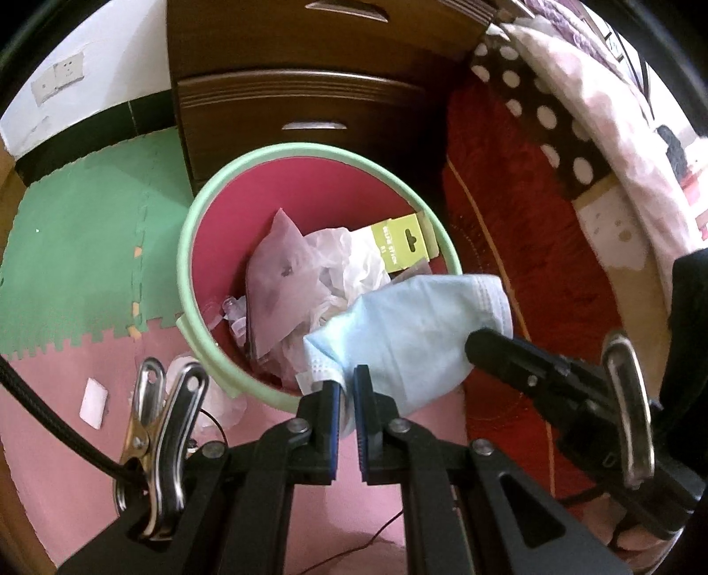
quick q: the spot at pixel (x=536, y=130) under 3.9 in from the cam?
Nope
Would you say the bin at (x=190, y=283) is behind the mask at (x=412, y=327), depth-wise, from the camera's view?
Yep
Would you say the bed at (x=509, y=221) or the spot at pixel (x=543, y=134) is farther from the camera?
The bed at (x=509, y=221)
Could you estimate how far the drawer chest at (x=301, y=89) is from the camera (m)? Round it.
~0.27 m
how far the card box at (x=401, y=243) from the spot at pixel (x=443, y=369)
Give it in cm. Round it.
~16 cm
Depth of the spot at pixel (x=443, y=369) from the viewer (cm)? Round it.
~13 cm
